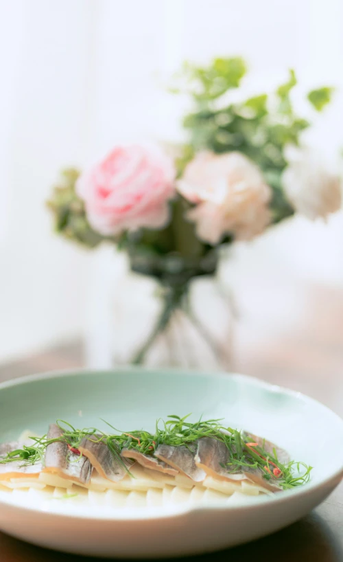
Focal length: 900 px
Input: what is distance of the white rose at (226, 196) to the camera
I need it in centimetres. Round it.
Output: 79 cm
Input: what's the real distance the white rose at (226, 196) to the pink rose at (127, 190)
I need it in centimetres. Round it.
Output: 9 cm
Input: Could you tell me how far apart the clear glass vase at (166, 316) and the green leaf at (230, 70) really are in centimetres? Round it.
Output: 24 cm
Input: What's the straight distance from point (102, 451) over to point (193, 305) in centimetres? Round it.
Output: 30 cm
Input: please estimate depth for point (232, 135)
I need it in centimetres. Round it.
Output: 86 cm
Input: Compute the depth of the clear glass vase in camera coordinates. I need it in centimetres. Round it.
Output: 87 cm
